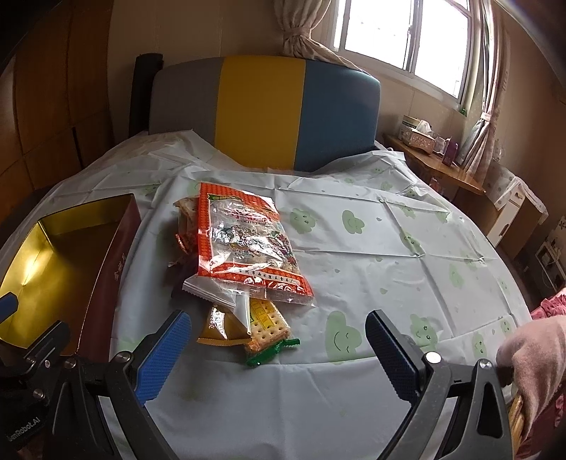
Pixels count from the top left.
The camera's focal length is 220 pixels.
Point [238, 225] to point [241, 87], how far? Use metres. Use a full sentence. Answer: The 3D distance between point [238, 225] and point [241, 87] comes to 0.833 m.
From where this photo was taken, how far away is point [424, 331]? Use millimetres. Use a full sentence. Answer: Point [424, 331] is at a depth of 227 mm.
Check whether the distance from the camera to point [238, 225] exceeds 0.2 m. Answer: yep
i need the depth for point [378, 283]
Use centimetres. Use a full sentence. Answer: The camera sees point [378, 283] at a depth of 28.6 cm.
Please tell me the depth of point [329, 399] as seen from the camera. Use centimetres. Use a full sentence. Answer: The z-distance from the camera to point [329, 399] is 16.8 cm.
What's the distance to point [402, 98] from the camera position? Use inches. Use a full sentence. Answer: Point [402, 98] has a depth from the camera of 37.1 in.
